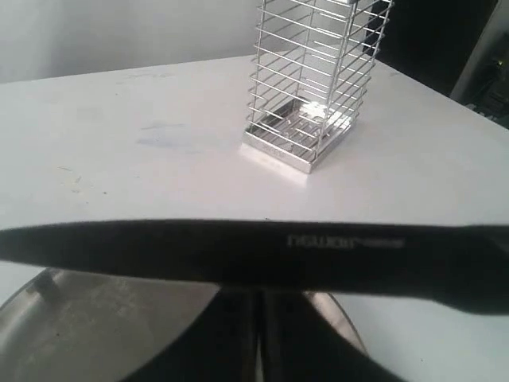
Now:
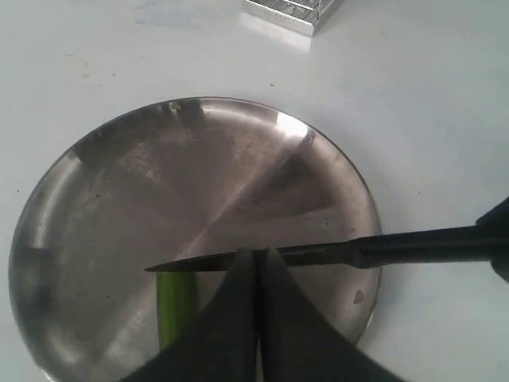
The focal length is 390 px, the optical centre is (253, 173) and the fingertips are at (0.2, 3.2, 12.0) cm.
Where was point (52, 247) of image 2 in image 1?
out of view
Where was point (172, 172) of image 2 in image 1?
[150, 311]
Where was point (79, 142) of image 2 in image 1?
[40, 275]
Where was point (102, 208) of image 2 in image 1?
[61, 351]
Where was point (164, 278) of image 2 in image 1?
out of view
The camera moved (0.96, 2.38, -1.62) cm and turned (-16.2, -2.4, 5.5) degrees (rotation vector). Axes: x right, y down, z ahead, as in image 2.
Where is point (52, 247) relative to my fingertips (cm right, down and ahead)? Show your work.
Same point in image 1: out of view, so can't triangulate
Depth ≈ 28.4 cm
Right of the camera ≈ -14.5 cm
Down from the camera ≈ 5.3 cm
Offset = (right, down, depth) - fingertips = (-14.5, 5.3, 28.4) - (0.2, 3.2, 12.0) = (-14.7, 2.1, 16.4) cm
Is that point where the fingertips would close? no
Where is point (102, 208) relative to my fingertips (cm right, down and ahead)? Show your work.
Same point in image 1: (61, 351)
Lens distortion: small
Corrected for the turn = (61, 351) rotated by (16.2, 2.4, -5.5) degrees = (107, 243)
Shift in y = 243 - 208 = 35 px
Pixels from centre = 243 - 173 = 70 px
Depth = (focal length * move down - pixels from centre * move ahead) / shift = (390 * 2.38 - 70 * (-1.62)) / 35 = (928.2 - (-113.4)) / 35 = 1041.6 / 35 = 29.8 cm
Right of the camera = (x - centre x) * depth / focal length = (102 - 253) * 29.8 / 390 = -11.5 cm
Down from the camera = (y - centre y) * depth / focal length = (208 - 173) * 29.8 / 390 = 2.7 cm
Offset = (right, down, depth) - fingertips = (-11.5, 2.7, 29.8) - (0.2, 3.2, 12.0) = (-11.7, -0.5, 17.8) cm
Is that point where the fingertips would close? no
